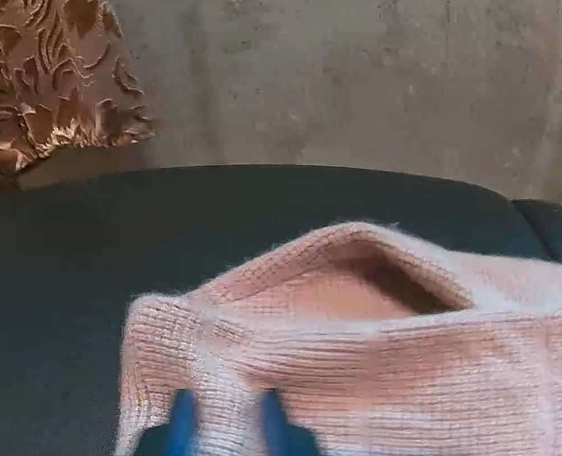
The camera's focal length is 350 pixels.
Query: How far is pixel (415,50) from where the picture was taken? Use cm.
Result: 39.5 cm
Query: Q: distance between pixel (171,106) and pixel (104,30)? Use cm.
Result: 18.3 cm
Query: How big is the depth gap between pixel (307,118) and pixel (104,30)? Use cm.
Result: 20.4 cm
